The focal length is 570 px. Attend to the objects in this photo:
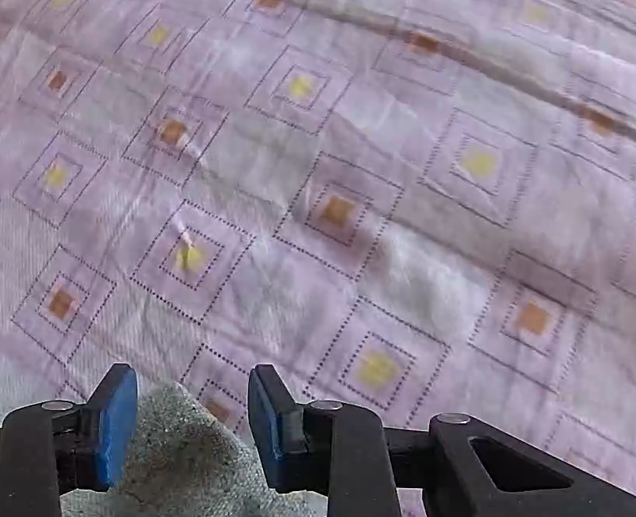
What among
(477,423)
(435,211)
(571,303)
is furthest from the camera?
(435,211)

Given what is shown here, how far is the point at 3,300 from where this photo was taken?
227mm

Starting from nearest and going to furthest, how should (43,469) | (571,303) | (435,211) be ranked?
1. (43,469)
2. (571,303)
3. (435,211)

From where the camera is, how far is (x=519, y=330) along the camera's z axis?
19.6cm

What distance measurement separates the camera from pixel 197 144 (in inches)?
9.57

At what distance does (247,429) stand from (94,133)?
157 millimetres

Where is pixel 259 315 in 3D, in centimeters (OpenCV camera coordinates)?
(-2.1, 2.1, 21.0)

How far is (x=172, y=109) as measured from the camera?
252 mm

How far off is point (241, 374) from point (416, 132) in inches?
4.60

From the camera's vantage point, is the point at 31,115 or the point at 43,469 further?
the point at 31,115

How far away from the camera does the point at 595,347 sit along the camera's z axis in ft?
0.62

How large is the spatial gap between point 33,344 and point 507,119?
21.7 centimetres

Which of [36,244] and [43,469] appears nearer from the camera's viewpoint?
[43,469]

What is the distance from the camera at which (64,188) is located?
0.804ft

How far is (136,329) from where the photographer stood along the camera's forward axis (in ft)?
0.70

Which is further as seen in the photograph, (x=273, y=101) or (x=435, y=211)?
(x=273, y=101)

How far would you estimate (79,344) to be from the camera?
215mm

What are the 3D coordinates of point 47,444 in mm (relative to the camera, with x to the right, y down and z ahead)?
(-39, 28, 76)

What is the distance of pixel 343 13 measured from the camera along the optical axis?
261mm

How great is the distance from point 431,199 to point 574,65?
9.8 cm

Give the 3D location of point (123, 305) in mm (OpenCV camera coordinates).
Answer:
(-76, 19, 219)

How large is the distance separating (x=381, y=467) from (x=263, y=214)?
6.16 inches
